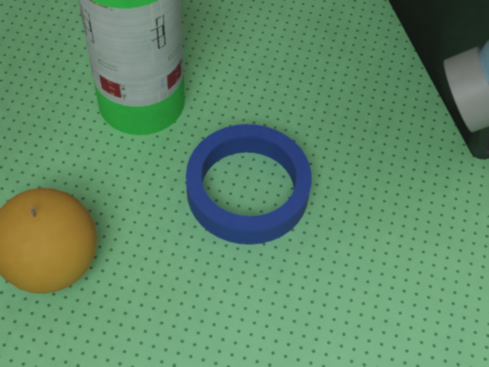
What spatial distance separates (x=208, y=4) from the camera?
2.544 feet

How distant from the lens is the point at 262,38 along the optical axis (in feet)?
2.48

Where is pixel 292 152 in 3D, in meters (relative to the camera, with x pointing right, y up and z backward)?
(0.039, 0.025, -0.657)

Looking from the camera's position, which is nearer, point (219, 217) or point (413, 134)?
point (219, 217)

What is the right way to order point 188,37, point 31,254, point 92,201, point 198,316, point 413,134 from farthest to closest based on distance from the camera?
point 188,37 > point 413,134 > point 92,201 > point 198,316 > point 31,254

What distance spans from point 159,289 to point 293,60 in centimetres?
25.6

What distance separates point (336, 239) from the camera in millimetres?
642

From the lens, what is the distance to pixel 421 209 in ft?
2.17

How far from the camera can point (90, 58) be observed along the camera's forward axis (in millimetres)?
638

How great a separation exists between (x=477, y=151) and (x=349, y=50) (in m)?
0.16

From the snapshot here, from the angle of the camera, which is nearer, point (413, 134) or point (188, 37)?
point (413, 134)

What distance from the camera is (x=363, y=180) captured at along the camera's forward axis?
674 mm

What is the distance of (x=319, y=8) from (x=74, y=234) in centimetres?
35.1

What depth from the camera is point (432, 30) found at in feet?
2.21

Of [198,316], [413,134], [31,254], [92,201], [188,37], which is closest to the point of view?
[31,254]

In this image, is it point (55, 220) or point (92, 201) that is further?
point (92, 201)

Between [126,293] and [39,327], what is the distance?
6.8cm

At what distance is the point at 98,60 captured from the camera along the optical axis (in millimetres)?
624

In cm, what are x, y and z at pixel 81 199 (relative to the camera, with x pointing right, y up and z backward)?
(-13.2, -1.3, -65.4)

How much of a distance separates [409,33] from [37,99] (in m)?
0.34

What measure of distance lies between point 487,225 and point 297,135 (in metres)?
0.17

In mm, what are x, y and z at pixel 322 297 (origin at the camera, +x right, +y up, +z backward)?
(60, -86, -615)

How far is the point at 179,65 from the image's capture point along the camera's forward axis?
2.144ft
